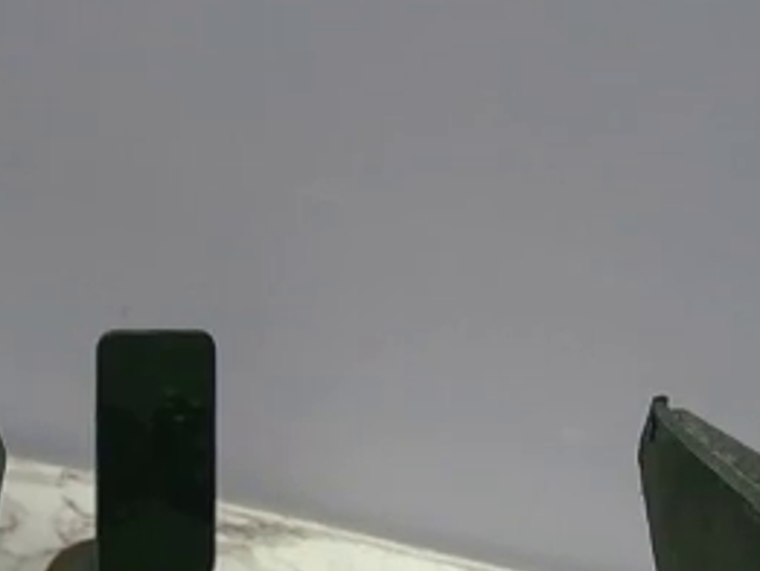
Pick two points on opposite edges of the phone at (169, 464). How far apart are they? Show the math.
Actual span ≈ 6.6 cm
Opposite edges: (97, 464), (214, 464)
Span in the image = 214 - 97 = 117 px
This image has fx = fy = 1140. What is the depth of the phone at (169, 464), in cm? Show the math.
Distance = focal length × actual span / span in the image = 1140 × 6.6 / 117 = 64.3 cm
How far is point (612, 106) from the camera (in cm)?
69.0
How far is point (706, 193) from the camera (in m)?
0.712
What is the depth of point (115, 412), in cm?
63.4
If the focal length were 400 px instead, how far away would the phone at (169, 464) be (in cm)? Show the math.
Distance = focal length × actual span / span in the image = 400 × 6.6 / 117 = 22.6 cm
